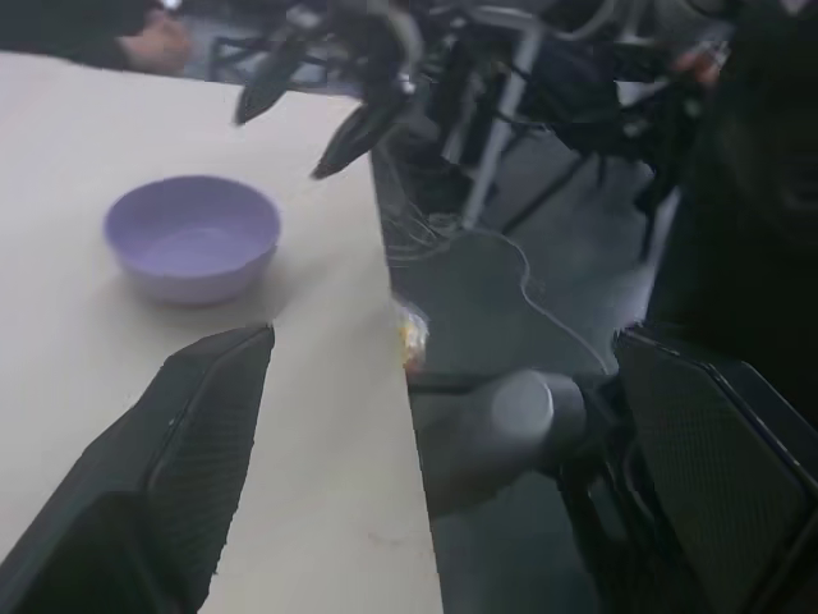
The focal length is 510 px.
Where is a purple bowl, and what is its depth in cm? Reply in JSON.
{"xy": [192, 237], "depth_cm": 42.7}
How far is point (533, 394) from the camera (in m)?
0.495
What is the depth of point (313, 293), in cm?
44.0
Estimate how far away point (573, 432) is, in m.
0.486
